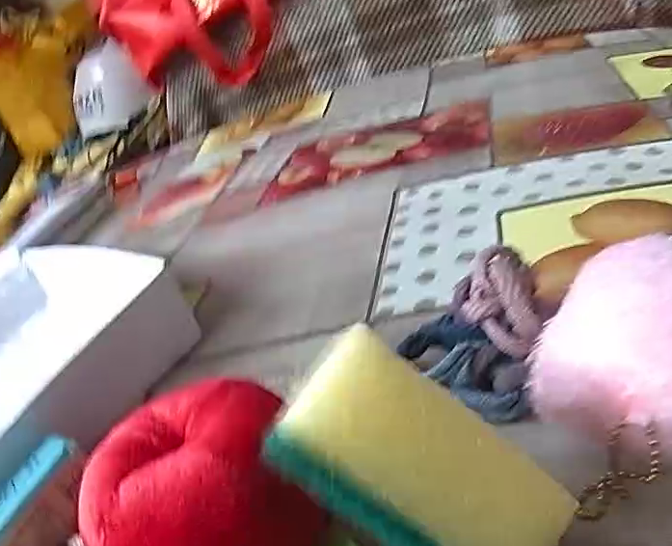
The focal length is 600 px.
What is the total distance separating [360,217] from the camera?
1.083 feet

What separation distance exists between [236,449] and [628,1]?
2.114ft

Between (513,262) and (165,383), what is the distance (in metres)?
0.168

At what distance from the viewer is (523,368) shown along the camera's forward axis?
170 millimetres

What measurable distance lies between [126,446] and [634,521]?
134mm

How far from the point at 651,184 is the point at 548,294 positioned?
0.095 metres

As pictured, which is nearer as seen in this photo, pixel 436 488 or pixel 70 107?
pixel 436 488

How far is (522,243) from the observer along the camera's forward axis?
0.251 meters

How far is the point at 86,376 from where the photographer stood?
0.773 feet

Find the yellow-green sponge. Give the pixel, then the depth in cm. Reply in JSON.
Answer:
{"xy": [419, 459], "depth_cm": 10.3}

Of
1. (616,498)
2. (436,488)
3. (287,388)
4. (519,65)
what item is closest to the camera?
(436,488)

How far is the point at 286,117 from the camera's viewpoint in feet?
2.024

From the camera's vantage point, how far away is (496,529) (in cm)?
10.0

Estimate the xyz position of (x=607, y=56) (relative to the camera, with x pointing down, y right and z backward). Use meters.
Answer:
(-0.199, 0.218, -0.454)

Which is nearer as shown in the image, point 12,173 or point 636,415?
point 636,415

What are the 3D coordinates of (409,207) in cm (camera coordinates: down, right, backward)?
(-3.5, 3.8, -31.9)

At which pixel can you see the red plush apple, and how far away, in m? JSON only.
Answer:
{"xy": [188, 493], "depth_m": 0.128}

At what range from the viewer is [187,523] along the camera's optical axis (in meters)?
0.125

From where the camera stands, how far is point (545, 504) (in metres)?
0.103
